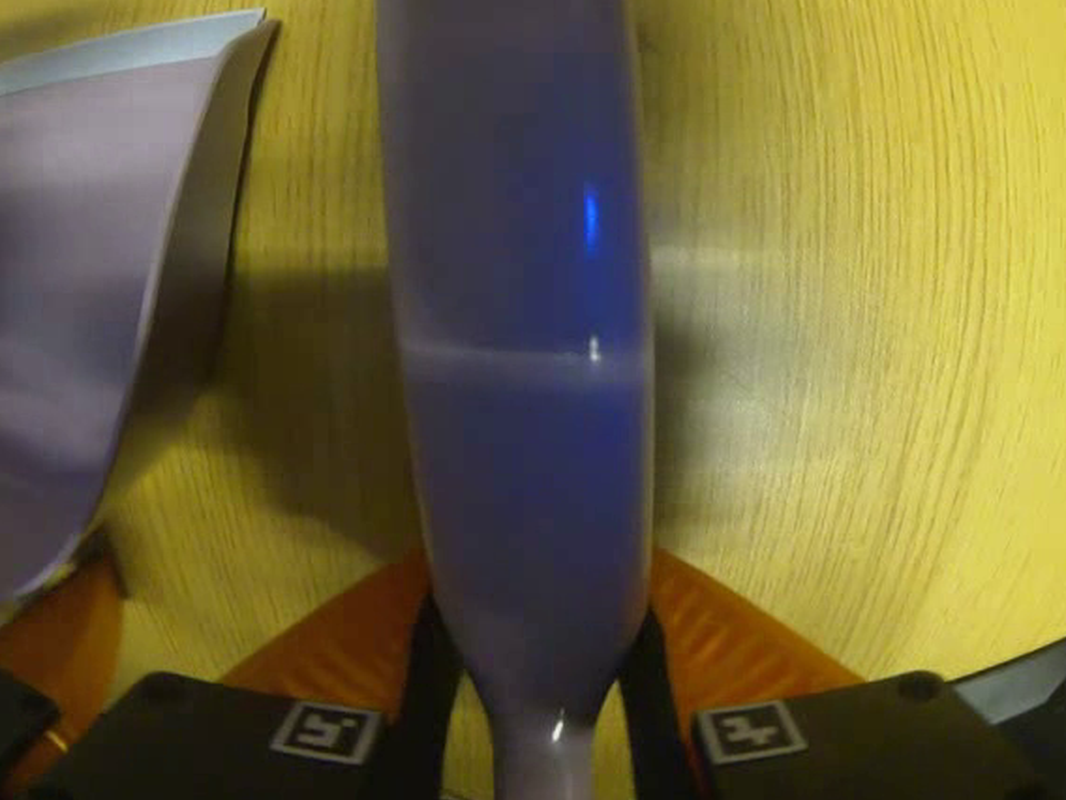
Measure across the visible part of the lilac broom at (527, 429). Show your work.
Actual size ≈ 3.6 cm
Opposite edges: (410, 438), (652, 421)
Size in pixels = √((652 − 410)² + (438 − 421)²) = 243 px
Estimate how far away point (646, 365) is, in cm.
8.8
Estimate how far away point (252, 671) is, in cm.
8.3
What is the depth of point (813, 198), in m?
0.125
